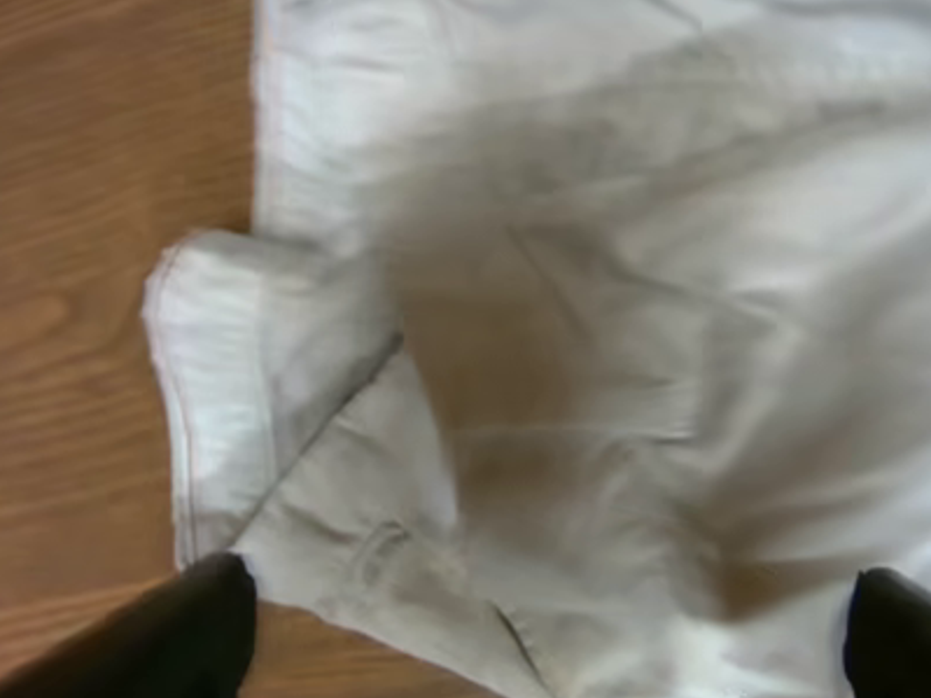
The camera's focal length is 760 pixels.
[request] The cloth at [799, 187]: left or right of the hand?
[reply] That's right.
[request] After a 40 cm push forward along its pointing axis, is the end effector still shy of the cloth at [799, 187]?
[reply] No
